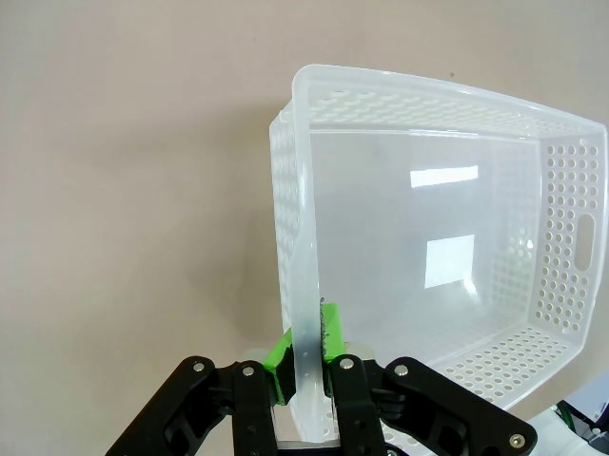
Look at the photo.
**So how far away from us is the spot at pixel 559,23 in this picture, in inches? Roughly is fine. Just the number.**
10

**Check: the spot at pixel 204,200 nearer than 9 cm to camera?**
no

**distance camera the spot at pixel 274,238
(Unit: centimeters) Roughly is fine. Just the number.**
24

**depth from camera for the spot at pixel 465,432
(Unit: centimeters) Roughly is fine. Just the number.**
8

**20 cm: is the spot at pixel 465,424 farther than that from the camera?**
no

